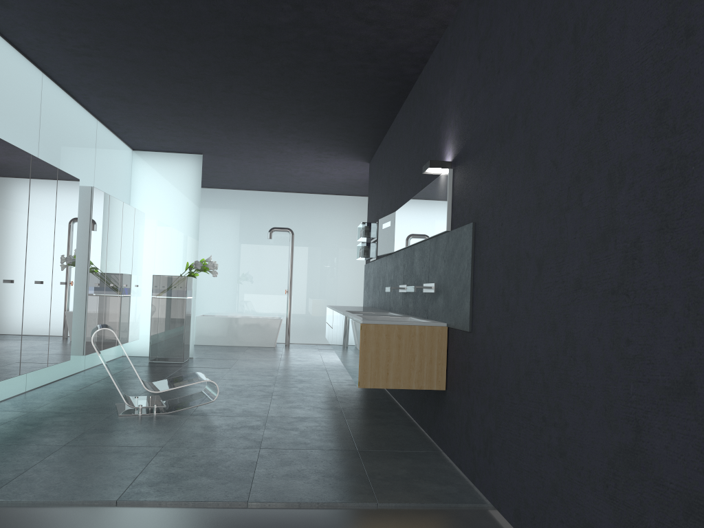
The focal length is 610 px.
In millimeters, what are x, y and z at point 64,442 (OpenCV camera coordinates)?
(-2336, 1344, 4960)

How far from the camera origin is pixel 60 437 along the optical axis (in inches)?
201

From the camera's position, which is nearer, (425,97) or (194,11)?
(194,11)

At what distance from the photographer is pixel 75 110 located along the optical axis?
27.3 ft

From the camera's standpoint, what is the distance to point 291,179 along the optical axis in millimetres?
13582

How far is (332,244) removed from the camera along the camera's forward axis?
15.3 metres

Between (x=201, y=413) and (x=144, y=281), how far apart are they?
549 cm

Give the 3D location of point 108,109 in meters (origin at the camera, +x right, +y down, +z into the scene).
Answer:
(-3.46, -2.39, 8.69)

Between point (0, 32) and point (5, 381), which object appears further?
point (5, 381)

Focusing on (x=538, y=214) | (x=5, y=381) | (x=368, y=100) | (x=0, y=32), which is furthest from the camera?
(x=368, y=100)

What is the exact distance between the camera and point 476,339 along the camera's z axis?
433cm

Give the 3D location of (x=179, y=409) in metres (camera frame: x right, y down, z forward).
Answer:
(-1.78, 1.36, 6.27)

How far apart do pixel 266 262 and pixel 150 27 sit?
31.3 ft

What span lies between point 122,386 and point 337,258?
818cm

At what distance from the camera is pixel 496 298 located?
392cm

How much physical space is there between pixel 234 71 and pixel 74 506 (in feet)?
16.4

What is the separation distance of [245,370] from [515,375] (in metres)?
6.93

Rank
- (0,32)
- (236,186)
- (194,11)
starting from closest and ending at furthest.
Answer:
(194,11) < (0,32) < (236,186)

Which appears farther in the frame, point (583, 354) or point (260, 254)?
point (260, 254)

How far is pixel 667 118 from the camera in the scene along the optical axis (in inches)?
84.9

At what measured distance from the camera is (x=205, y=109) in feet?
27.9

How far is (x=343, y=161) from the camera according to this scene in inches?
452

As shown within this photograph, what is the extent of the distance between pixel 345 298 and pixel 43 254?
9.40 metres
